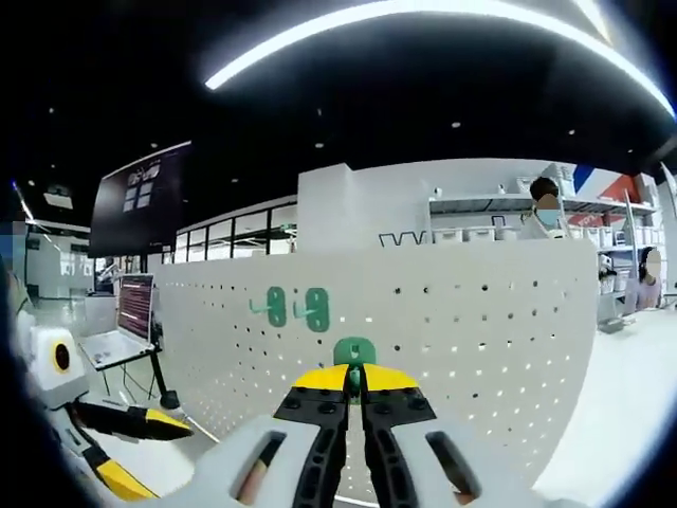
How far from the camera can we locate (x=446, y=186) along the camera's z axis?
2.464 metres

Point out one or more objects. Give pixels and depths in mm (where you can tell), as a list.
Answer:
- green hook assembly (354, 352): 126 mm
- plate (476, 349): 162 mm
- laptop (122, 323)

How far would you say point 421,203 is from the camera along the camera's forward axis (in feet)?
8.403

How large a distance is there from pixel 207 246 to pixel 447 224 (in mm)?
5006

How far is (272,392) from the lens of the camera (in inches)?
9.15

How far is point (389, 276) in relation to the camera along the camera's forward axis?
193 mm

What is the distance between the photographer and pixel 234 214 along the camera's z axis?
13.267 ft

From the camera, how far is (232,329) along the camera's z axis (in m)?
0.258

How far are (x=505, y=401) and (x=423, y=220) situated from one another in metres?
2.571

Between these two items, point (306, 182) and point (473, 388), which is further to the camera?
point (306, 182)

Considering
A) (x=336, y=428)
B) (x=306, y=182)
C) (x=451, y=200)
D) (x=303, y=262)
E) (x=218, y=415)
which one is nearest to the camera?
(x=336, y=428)

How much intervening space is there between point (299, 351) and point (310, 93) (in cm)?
238.2

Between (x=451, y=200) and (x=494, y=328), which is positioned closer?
(x=494, y=328)

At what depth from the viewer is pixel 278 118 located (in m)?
2.053

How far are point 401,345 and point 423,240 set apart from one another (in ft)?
8.165

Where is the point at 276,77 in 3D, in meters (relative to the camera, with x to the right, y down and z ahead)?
(-0.704, -1.736, 1.526)

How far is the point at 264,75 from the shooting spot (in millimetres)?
1474

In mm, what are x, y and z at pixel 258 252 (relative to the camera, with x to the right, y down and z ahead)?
(-1723, -132, 3970)
